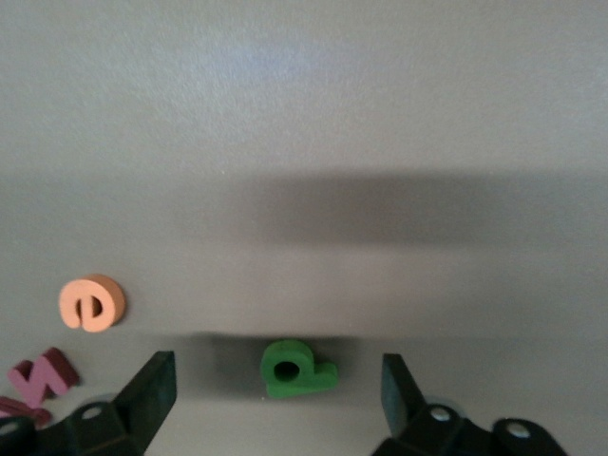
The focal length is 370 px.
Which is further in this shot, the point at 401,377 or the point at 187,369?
the point at 187,369

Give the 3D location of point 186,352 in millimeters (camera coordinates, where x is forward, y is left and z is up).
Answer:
(171, 56, -58)

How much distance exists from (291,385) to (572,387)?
127mm

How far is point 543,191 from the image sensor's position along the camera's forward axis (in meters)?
0.147

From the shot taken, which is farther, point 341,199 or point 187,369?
point 187,369

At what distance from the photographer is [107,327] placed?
15.9 cm

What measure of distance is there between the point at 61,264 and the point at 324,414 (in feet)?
0.460

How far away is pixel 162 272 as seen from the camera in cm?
16.3

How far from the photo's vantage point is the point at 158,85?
0.477 ft

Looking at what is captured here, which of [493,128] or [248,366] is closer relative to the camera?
[493,128]

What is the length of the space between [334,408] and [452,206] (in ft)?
0.354

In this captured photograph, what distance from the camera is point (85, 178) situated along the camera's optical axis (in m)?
0.155

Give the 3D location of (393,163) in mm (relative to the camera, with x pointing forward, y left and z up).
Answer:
(148, -35, 26)

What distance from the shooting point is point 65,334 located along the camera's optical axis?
0.172 meters

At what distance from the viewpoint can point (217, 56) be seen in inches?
5.59

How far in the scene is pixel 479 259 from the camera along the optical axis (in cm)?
15.4

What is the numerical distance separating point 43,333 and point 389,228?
0.552 feet

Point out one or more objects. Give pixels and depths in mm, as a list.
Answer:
- dark pink letter (42,373): 166 mm
